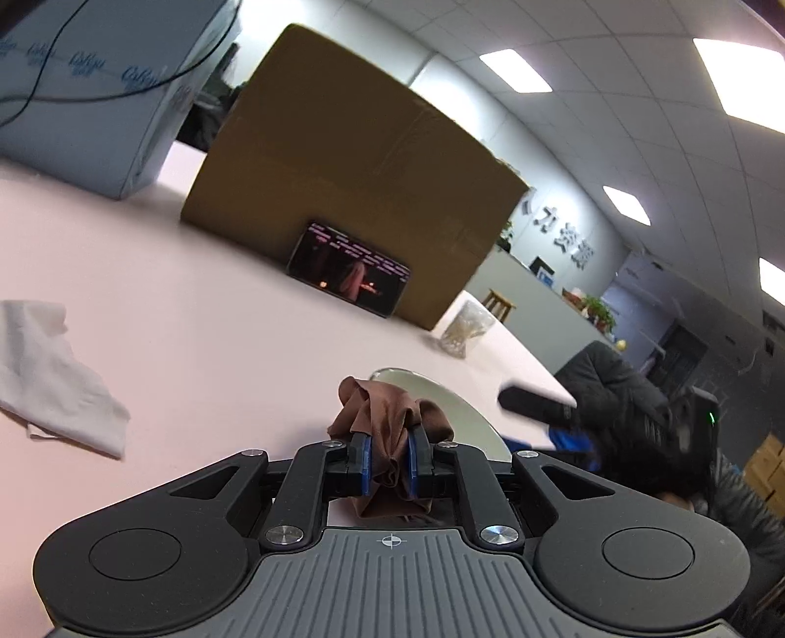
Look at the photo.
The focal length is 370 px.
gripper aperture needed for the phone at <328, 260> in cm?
7.6cm.
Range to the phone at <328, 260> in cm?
45.2cm.
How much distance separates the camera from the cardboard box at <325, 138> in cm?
38.6cm.
